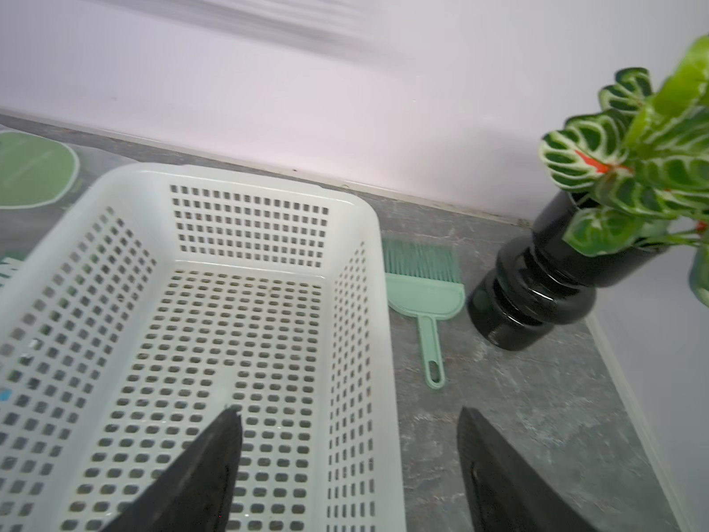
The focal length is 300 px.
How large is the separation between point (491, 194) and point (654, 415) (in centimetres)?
33.8

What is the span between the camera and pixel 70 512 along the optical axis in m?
0.214

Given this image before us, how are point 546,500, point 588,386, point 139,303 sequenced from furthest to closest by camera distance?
point 588,386 → point 139,303 → point 546,500

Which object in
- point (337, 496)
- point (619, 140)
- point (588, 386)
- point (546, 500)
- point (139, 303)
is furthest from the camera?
point (588, 386)

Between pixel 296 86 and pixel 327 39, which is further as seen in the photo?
pixel 296 86

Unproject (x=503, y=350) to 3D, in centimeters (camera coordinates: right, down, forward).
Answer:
(18.3, 9.7, 37.6)

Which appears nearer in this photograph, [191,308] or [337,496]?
[337,496]

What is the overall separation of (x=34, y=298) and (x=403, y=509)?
0.273 metres

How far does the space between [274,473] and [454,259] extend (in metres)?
0.338

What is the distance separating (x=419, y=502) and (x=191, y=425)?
20.7 centimetres

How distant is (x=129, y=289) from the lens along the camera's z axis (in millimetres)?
285

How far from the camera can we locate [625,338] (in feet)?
1.359

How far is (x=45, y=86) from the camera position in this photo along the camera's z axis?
44.0 centimetres

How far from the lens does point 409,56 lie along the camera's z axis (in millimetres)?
380

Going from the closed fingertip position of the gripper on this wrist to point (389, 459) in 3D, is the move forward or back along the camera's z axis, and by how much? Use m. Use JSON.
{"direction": "forward", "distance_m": 0.093}

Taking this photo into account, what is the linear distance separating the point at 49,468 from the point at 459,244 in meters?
0.497

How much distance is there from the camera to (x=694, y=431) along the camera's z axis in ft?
1.090

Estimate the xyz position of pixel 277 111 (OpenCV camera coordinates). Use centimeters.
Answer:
(-11.6, -21.7, 43.9)

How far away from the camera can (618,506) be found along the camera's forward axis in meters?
0.299

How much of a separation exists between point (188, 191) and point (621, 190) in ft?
1.169

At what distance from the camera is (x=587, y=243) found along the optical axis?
19.7 centimetres

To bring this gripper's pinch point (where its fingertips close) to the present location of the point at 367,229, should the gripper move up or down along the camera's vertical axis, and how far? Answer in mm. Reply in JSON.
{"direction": "up", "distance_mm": 83}

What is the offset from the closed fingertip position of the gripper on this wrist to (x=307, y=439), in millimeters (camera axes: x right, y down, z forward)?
(-41, 99, 180)

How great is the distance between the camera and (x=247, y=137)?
18.49 inches

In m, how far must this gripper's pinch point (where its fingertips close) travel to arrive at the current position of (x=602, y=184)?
0.212

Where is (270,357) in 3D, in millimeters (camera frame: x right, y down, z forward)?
(-86, 87, 306)

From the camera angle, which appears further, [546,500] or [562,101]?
[562,101]
